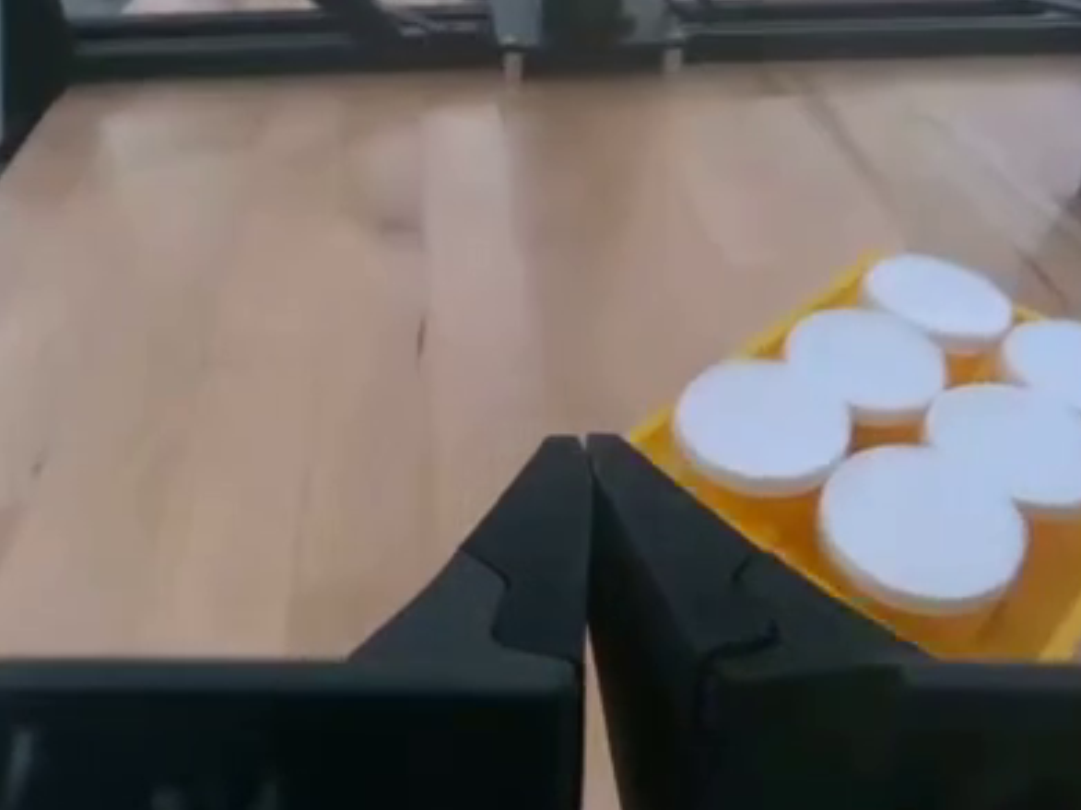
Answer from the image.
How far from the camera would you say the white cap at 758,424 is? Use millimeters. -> Roughly 244mm.
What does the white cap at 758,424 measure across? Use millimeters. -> Roughly 44mm.
